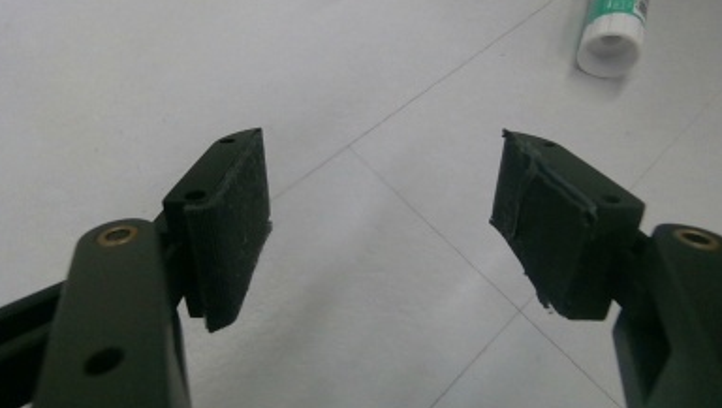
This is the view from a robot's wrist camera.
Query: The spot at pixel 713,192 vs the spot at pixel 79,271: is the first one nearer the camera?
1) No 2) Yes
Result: 1
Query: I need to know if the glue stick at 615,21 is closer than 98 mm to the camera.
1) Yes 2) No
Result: 2
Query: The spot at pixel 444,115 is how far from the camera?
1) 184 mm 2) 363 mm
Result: 1
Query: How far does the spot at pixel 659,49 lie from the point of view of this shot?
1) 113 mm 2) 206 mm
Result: 2
